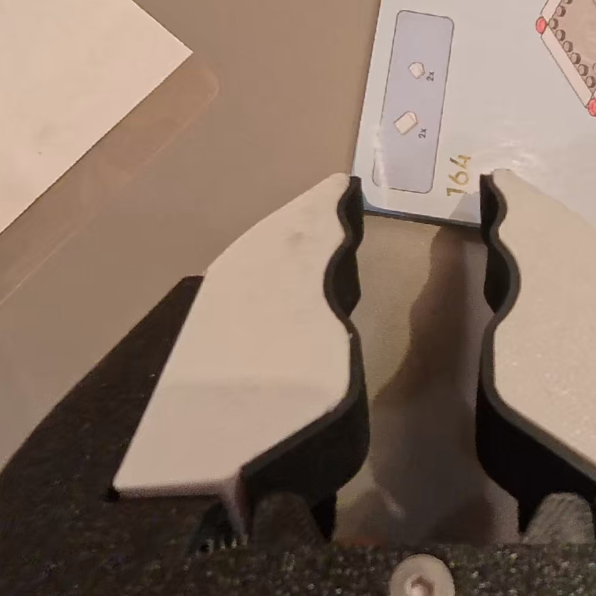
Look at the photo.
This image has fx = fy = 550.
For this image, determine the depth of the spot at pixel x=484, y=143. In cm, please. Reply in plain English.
Measured from the camera, the spot at pixel x=484, y=143 is 14.5 centimetres away.

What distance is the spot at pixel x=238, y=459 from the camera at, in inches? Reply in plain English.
Along the camera's viewing axis, the spot at pixel x=238, y=459 is 2.8 inches out.

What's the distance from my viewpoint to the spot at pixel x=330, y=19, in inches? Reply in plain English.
The range from the camera to the spot at pixel x=330, y=19 is 6.1 inches.

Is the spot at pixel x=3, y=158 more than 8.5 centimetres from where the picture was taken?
Yes.

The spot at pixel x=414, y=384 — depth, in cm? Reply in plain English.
From the viewpoint of this photo, the spot at pixel x=414, y=384 is 14.9 centimetres away.

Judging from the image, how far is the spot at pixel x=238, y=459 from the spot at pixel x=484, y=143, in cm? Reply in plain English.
The 3D distance between the spot at pixel x=238, y=459 and the spot at pixel x=484, y=143 comes to 11.4 centimetres.

